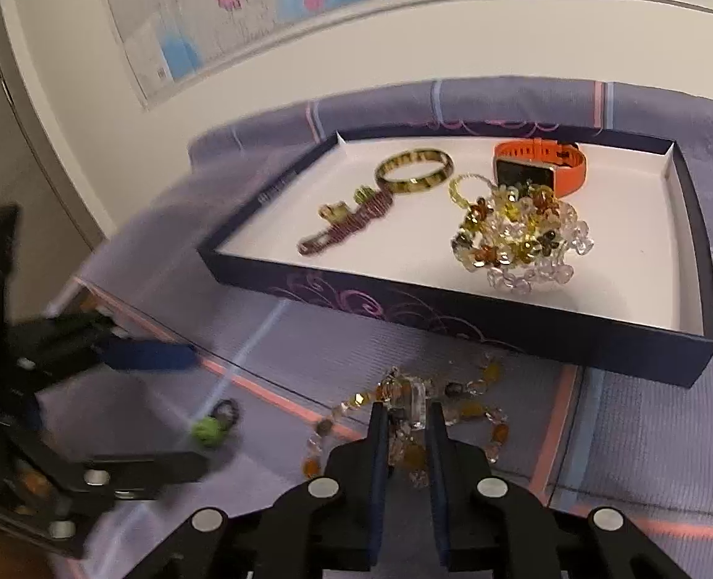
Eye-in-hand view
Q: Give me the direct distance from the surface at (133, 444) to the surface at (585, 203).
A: ~313 mm
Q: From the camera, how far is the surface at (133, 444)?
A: ~182 mm
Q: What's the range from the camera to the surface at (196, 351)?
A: ~223 mm
